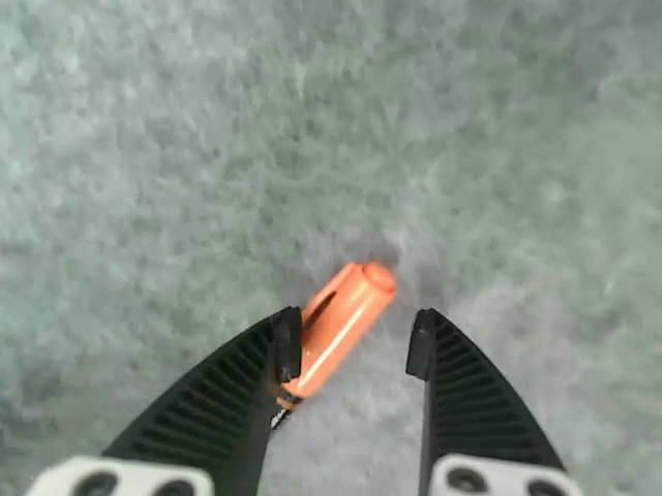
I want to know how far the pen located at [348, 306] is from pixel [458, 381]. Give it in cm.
3.7
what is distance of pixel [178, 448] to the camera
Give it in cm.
8.3
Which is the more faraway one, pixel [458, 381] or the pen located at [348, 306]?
pen located at [348, 306]
